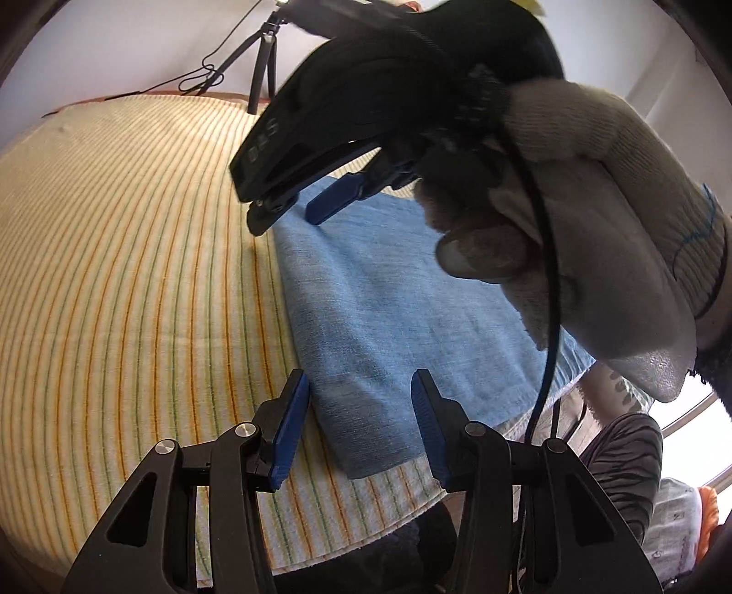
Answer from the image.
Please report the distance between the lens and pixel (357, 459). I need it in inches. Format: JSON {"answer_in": 4.6}
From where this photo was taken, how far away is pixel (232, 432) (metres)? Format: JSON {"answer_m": 0.074}
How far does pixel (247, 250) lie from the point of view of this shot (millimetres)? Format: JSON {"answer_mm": 175}
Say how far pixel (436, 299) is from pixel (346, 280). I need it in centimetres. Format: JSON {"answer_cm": 7.9}
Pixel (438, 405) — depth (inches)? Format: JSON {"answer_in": 3.7}
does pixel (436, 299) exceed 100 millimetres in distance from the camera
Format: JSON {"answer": true}
